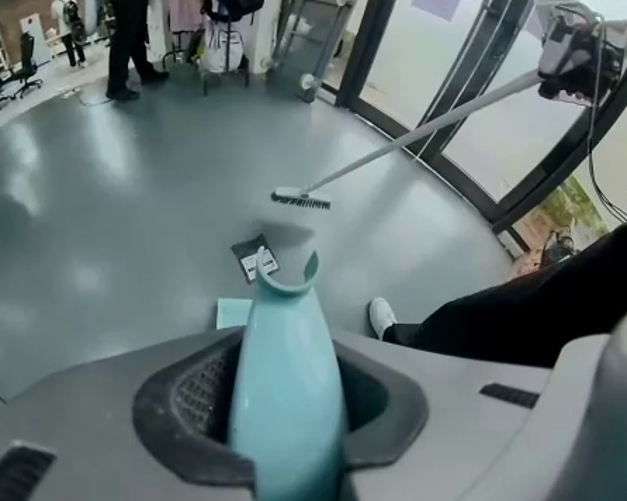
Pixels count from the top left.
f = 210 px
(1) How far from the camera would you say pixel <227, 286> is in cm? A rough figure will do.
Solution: 77
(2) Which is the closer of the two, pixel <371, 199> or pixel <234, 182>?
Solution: pixel <234, 182>
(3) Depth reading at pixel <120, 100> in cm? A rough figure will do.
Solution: 108
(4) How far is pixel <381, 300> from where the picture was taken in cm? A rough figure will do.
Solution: 90
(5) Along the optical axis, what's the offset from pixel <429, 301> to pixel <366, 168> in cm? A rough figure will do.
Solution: 35
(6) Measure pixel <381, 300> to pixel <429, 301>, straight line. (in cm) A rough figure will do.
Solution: 32
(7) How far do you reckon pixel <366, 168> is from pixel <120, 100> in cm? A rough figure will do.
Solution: 212
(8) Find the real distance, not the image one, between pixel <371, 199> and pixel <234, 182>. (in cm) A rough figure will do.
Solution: 79
